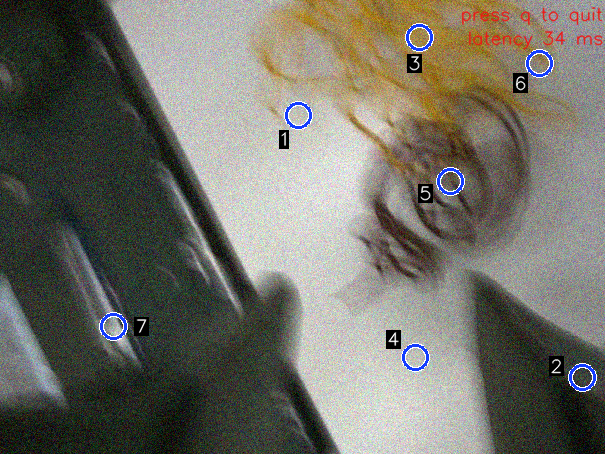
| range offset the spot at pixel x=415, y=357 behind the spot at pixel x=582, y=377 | 13 centimetres |
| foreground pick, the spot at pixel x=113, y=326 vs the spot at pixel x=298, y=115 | the spot at pixel x=298, y=115 |
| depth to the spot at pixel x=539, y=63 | 17 centimetres |
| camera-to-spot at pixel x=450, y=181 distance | 19 centimetres |
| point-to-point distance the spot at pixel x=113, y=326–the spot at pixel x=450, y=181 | 17 centimetres |
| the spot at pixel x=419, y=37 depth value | 19 centimetres |
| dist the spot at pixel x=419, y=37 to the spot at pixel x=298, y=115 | 6 centimetres |
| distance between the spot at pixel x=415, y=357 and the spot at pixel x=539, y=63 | 12 centimetres |
